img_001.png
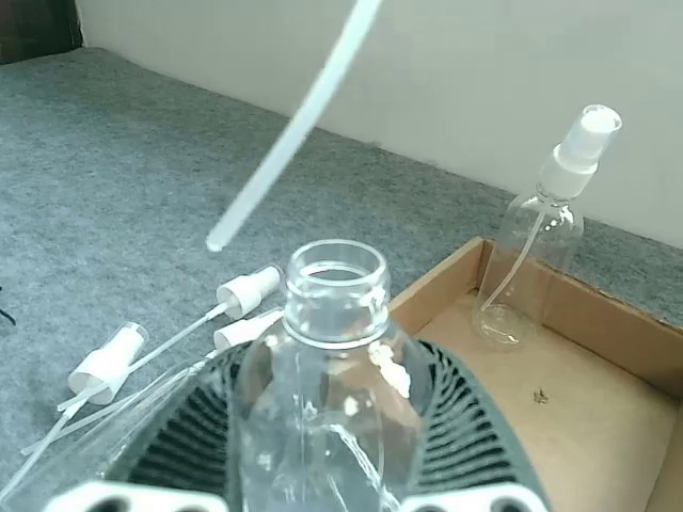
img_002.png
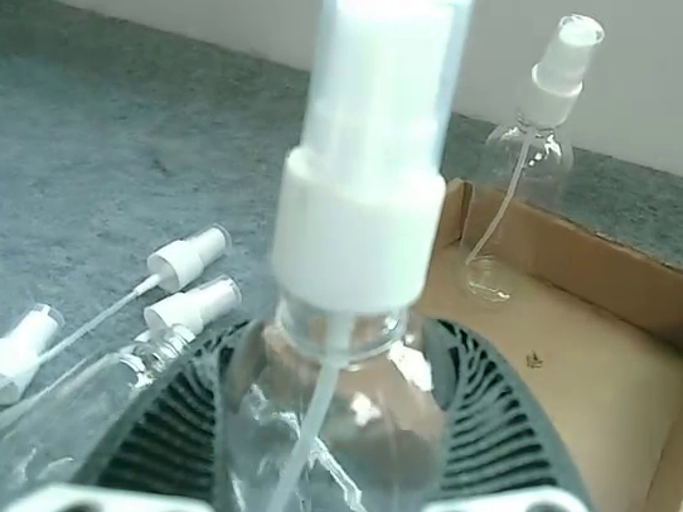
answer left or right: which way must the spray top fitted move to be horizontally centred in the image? left
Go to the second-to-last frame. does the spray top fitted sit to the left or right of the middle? right
